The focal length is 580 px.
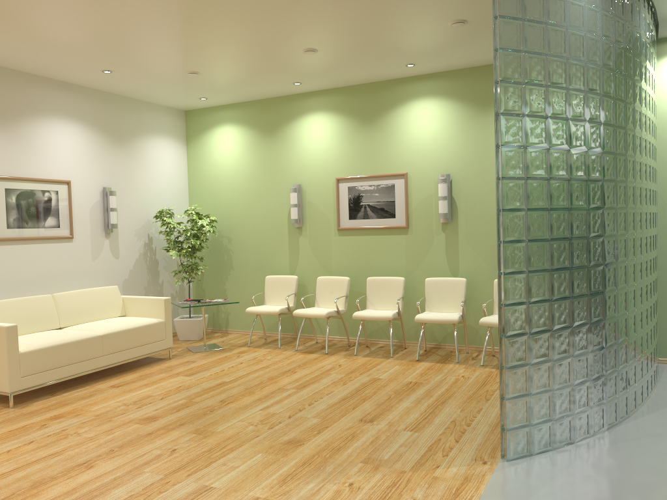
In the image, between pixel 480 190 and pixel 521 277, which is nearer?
pixel 521 277

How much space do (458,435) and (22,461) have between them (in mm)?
3027

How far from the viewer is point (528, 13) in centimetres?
366

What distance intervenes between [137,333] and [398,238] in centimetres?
331

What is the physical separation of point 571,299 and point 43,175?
18.9 feet

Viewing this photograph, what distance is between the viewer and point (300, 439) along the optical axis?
4.17 meters

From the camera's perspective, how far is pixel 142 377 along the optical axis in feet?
20.0

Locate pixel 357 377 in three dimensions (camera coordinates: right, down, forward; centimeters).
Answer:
(25, 129, 582)

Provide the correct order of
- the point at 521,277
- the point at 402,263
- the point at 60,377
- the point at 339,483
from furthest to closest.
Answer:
the point at 402,263
the point at 60,377
the point at 521,277
the point at 339,483

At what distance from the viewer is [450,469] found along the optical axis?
359 cm

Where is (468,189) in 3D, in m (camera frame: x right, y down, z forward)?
(1.60, -0.72, 6.86)

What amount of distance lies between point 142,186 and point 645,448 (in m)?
6.63

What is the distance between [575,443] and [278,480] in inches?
80.2

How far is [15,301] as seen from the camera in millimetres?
5949

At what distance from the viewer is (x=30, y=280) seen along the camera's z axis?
6.46 meters

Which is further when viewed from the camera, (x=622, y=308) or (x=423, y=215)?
(x=423, y=215)

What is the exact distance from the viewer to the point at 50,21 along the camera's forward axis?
16.2 ft

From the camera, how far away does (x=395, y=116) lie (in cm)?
723

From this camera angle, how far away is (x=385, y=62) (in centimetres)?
648

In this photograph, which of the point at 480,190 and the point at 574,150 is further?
the point at 480,190

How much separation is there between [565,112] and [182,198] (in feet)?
20.2

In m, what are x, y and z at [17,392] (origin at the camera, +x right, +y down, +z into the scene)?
(-2.84, 1.29, 5.20)

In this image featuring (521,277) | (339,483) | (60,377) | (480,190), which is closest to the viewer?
(339,483)
